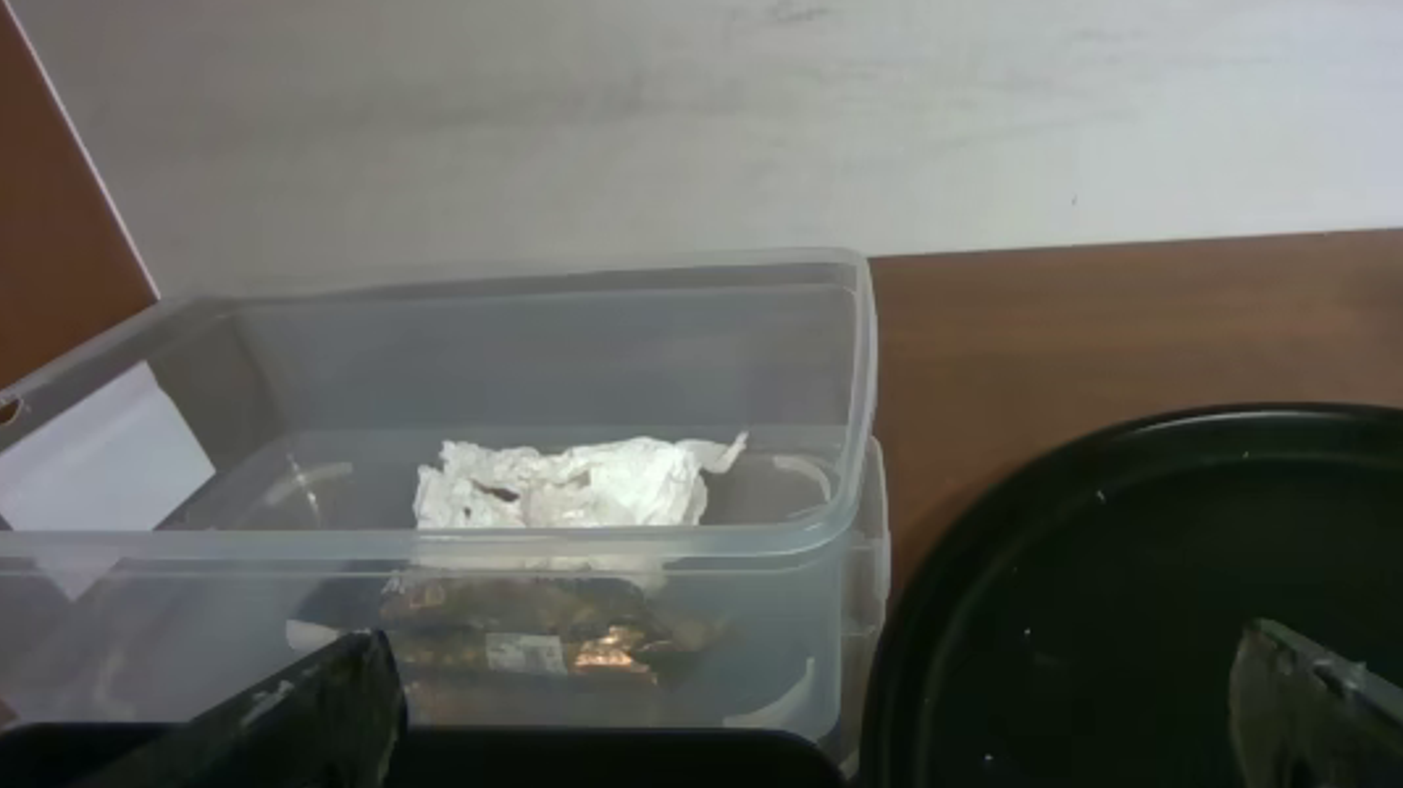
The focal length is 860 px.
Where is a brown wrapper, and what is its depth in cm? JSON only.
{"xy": [518, 644], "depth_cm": 24.3}
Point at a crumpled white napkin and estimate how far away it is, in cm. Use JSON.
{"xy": [571, 487], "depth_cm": 34.6}
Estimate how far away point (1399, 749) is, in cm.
6.8
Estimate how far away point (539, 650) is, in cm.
24.4
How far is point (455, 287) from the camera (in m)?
0.39
